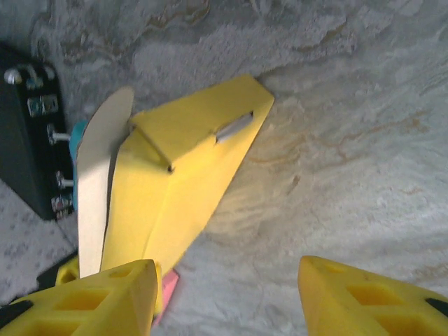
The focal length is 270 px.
Prompt: L/R offset to the box at (x=182, y=162) from the tips?
Response: 2 centimeters left

Prompt: The box at (x=182, y=162) relative to the end effector axis, up/down, as seen from the wrist camera?
Response: 2 centimeters up

Prompt: Along the viewing direction, how far away is the box at (x=182, y=162)?
Response: 13 centimeters

